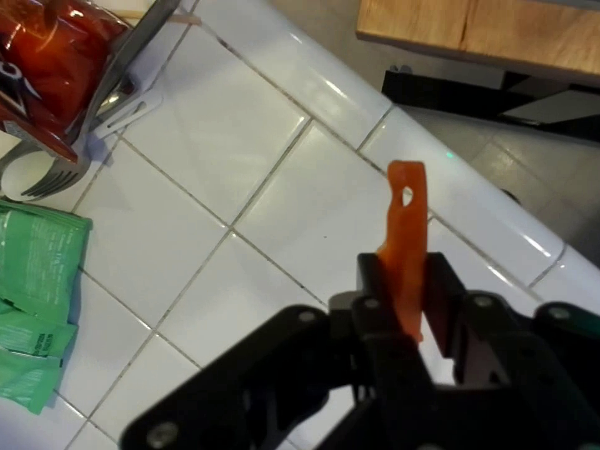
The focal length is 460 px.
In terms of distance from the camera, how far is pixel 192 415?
0.288ft

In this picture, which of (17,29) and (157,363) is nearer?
(17,29)

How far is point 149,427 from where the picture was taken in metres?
0.09

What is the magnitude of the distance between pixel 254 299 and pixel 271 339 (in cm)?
25.4

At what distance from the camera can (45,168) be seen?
376mm

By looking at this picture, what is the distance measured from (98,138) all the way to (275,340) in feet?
1.02

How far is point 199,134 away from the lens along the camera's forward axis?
35.1 centimetres

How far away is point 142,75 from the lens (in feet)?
1.16

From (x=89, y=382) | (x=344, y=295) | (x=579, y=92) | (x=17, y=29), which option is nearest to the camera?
(x=344, y=295)

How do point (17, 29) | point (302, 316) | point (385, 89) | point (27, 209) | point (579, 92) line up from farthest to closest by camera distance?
point (385, 89), point (579, 92), point (27, 209), point (17, 29), point (302, 316)

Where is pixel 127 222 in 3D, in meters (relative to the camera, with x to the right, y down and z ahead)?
(-0.138, -0.002, 0.376)

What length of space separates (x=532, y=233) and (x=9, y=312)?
1.365 ft

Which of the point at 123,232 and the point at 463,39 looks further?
the point at 463,39

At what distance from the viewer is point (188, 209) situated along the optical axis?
14.24 inches

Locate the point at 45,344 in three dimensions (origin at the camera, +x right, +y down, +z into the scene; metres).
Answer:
(-0.212, 0.100, 0.393)

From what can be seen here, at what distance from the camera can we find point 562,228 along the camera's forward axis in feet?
3.94

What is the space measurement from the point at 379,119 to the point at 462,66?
912 mm

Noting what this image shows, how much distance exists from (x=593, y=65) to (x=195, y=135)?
35.1 centimetres

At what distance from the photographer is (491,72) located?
1096mm

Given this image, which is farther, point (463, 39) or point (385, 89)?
point (385, 89)

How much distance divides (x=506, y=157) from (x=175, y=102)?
1.06 m

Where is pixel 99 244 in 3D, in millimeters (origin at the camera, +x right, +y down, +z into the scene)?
(-164, 16, 385)

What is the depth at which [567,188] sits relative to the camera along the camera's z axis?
1.18 meters
